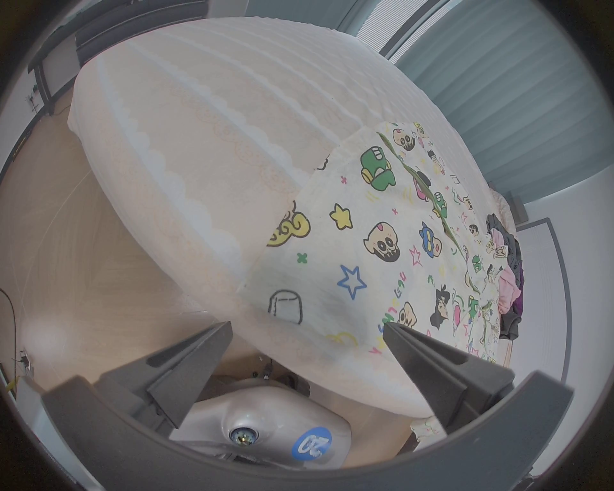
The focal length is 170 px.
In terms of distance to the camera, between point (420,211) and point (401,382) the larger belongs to point (420,211).
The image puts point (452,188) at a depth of 27.2 centimetres.
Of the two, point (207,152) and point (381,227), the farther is point (381,227).
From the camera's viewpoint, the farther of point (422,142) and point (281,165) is point (422,142).
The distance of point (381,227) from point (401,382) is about 17.8 centimetres.
